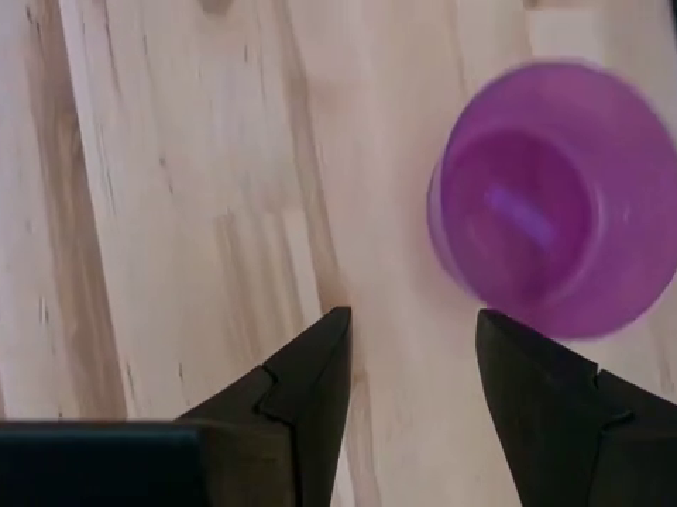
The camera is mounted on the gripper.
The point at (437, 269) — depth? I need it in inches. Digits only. 8.9
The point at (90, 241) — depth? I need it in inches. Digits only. 8.0
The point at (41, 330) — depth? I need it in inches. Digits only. 7.9
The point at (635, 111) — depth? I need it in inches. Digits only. 7.8
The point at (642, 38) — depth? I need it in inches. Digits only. 9.9
